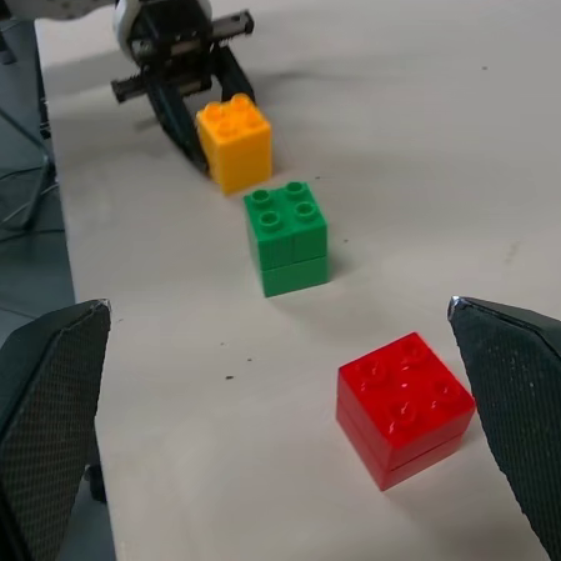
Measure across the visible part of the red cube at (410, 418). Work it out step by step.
Real size: about 3.9 cm
Edge pixels: (371, 352), (434, 457)
Apparent size = sqrt((434 - 371)^2 + (457 - 352)^2) = 122 px
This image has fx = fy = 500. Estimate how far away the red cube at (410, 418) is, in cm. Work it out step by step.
Depth = focal length * real size / apparent size = 500 * 3.9 / 122 = 16.0 cm
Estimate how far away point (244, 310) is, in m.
0.225
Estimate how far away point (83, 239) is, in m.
0.272
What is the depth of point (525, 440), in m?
0.077
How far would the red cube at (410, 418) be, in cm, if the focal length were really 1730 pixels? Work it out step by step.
Depth = focal length * real size / apparent size = 1730 * 3.9 / 122 = 55.3 cm
